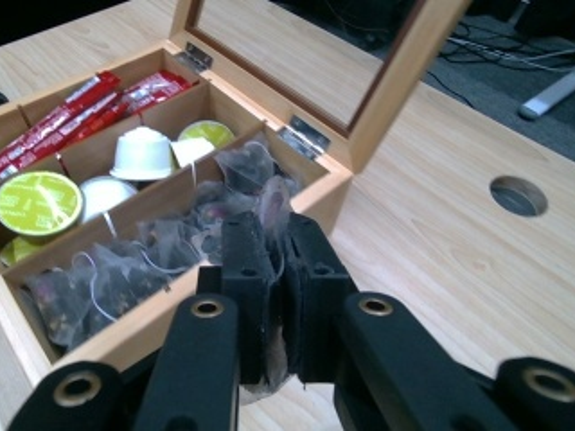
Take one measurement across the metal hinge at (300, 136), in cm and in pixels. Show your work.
Physical size: about 3.4 cm
Edge pixels: (287, 126), (322, 152)
Size in pixels = sqrt((322 - 287)^2 + (152 - 126)^2) = 44 px
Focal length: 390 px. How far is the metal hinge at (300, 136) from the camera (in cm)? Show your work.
Distance from the camera = focal length * physical size / size in pixels = 390 * 3.4 / 44 = 30.1 cm
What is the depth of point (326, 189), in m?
0.261
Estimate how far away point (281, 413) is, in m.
0.247
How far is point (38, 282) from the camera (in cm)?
22.9
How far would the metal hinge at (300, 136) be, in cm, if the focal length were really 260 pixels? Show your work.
Distance from the camera = focal length * physical size / size in pixels = 260 * 3.4 / 44 = 20.1 cm
